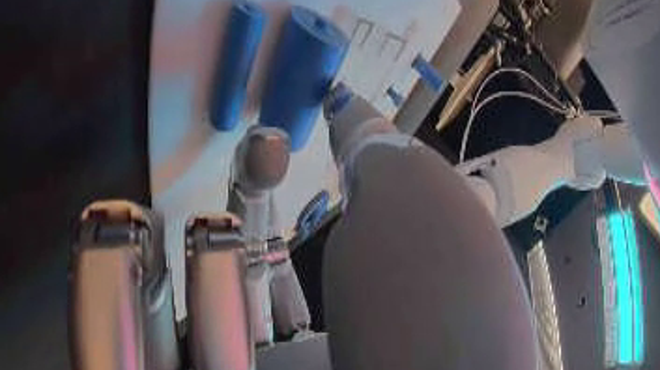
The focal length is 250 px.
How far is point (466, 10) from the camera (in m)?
0.330
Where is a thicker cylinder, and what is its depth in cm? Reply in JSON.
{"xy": [305, 71], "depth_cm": 11.4}
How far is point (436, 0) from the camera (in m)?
0.226
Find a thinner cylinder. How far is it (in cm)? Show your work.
Pixel: (238, 62)
Endpoints: (220, 131), (250, 2)
Size in pixels = sqrt((250 - 220)**2 + (131 - 2)**2) = 132 px
Real size ~ 5.0 cm
Distance = focal length * real size / size in pixels = 250 * 5.0 / 132 = 9.5 cm
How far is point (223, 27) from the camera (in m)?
0.096
